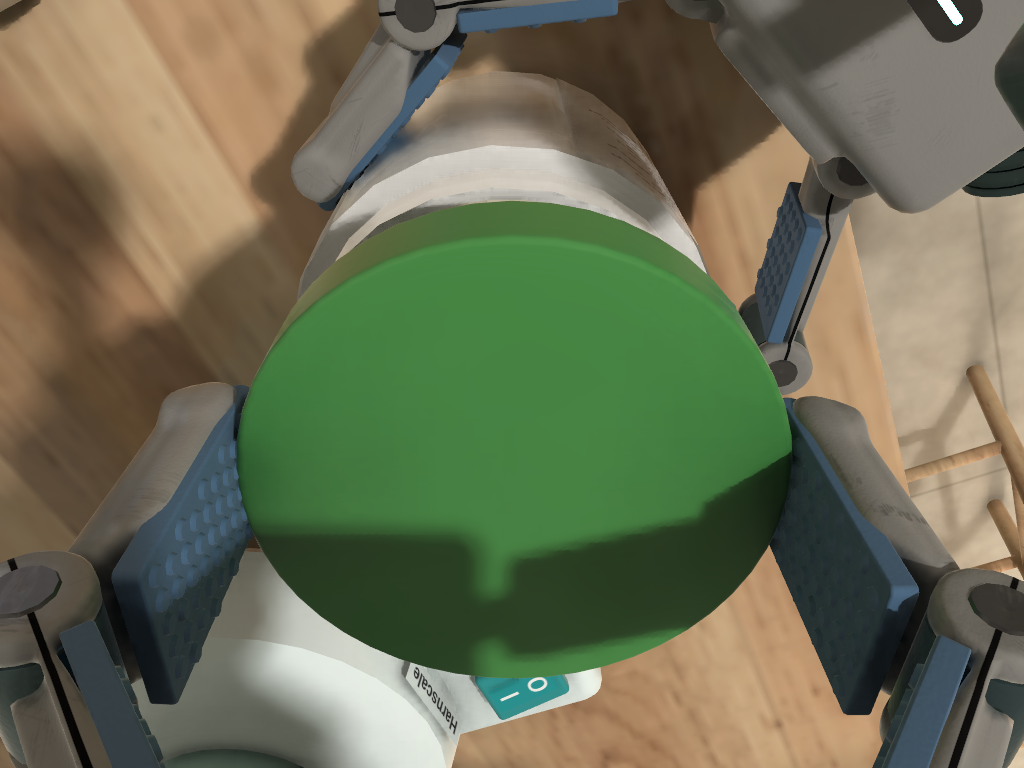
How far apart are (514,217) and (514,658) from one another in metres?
0.082

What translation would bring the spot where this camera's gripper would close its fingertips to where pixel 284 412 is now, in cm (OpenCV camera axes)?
(-3.4, -0.9, -1.6)

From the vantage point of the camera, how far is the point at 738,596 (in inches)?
12.17

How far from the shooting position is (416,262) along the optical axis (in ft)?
0.351

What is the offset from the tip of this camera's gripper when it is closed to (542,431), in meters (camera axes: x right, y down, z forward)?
(0.004, -0.006, -0.015)

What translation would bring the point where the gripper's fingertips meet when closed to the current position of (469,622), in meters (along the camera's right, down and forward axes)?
(-0.008, 0.029, 0.007)

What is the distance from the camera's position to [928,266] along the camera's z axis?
1.218 m

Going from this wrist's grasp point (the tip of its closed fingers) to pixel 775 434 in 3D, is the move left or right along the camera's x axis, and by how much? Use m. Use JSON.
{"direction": "right", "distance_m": 0.040}

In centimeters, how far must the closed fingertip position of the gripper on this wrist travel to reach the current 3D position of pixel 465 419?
1.9

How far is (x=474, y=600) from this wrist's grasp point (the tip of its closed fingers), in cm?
2.6

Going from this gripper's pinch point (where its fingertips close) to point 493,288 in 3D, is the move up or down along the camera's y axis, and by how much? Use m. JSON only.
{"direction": "up", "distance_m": 0.026}

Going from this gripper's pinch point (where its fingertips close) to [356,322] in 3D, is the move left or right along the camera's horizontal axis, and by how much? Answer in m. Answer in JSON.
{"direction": "left", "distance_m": 0.022}

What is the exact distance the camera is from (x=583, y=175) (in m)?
0.147

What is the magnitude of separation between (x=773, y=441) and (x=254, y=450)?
0.260 feet

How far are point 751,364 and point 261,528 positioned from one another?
81 mm

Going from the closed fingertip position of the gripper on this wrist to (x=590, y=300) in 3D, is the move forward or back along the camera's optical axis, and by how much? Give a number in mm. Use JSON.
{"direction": "back", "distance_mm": 26}

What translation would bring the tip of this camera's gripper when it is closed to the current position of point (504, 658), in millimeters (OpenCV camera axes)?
(-2, 37, 12)

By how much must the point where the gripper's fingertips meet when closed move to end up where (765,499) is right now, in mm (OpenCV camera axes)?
(40, 5, -8)

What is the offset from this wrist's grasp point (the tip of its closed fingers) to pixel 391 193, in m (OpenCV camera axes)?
(-0.023, -0.049, 0.013)

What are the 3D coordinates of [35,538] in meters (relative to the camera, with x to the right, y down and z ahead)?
(-0.174, 0.056, 0.292)
